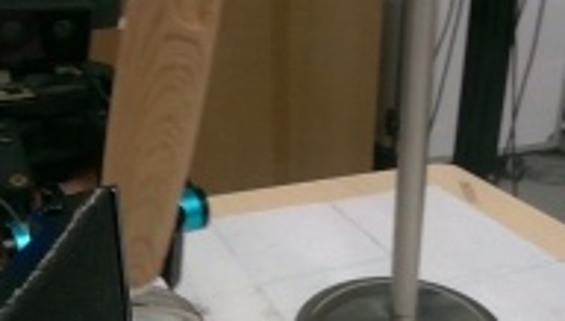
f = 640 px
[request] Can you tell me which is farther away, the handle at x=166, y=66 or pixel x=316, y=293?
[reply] pixel x=316, y=293
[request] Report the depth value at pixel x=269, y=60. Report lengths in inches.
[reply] 78.1
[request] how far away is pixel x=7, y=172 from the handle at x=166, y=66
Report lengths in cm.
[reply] 10.0
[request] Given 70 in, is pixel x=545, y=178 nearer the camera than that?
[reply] nope
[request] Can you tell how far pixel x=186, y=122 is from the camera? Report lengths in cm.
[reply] 15.3
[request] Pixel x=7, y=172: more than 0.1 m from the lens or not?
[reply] yep
